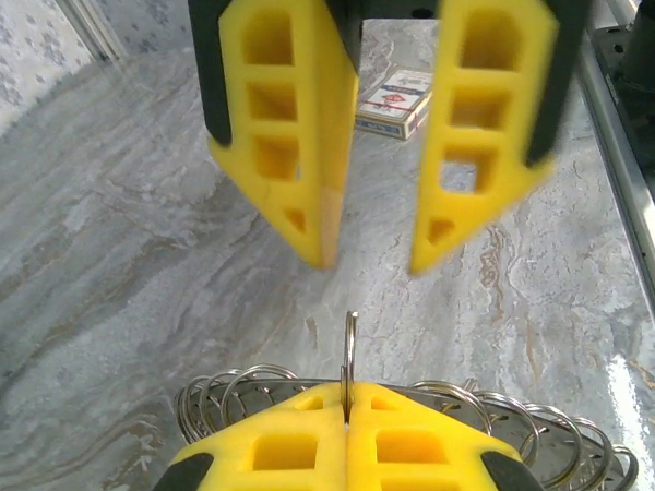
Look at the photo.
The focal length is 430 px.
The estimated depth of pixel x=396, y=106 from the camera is 39 cm.
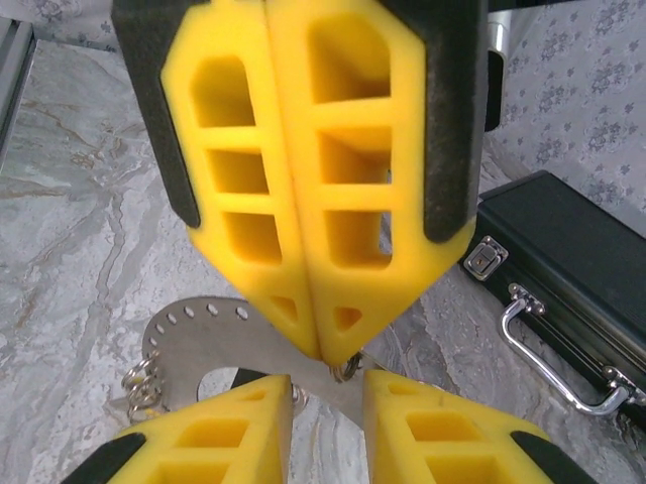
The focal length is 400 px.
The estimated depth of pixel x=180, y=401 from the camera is 14 cm.
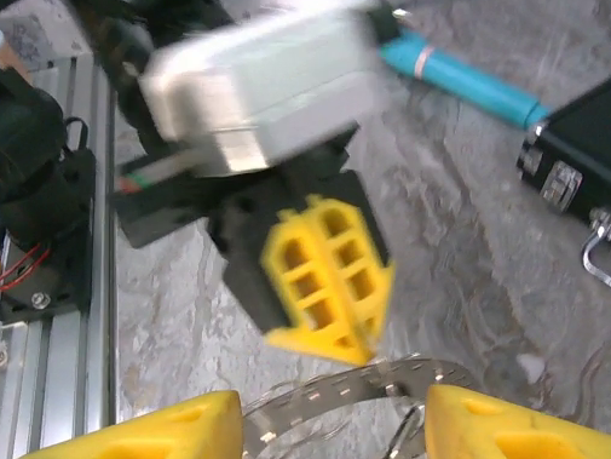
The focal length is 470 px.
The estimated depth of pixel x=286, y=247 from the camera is 16 cm.
